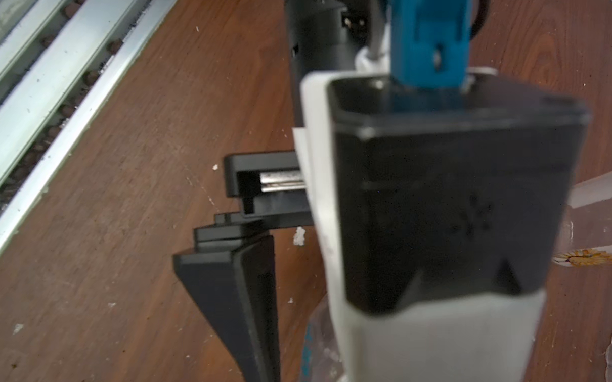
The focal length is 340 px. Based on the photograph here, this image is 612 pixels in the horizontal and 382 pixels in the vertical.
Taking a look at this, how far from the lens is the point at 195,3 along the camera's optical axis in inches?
11.20

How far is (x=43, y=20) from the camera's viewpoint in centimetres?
25.8

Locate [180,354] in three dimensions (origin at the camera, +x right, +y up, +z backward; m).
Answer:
(-0.075, -0.096, -0.225)

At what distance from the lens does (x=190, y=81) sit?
27.0 cm

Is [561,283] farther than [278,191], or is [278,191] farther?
[561,283]

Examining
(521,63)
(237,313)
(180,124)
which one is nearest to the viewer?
(237,313)

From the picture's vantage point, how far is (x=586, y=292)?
302 millimetres

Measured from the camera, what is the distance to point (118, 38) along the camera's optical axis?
0.270 metres

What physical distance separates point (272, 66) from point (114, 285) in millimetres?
179

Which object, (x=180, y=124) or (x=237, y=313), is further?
(x=180, y=124)

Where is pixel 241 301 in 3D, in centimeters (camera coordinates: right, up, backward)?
(-2.1, -3.7, -12.5)

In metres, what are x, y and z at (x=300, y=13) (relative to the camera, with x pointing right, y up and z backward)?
(0.000, 0.059, -0.131)

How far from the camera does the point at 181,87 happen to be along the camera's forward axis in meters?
0.267

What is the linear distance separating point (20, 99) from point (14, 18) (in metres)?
0.048

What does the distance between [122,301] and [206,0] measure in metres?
0.207

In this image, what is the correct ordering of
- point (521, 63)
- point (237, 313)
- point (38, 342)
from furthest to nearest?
point (521, 63), point (38, 342), point (237, 313)

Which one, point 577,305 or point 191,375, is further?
point 577,305

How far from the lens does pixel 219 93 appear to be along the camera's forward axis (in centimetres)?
27.2

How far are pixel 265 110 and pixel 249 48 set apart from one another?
48 millimetres

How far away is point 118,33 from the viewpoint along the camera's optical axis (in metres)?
0.270

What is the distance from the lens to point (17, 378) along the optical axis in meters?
0.209

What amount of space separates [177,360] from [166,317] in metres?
0.026

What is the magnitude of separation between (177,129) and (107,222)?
0.070 m
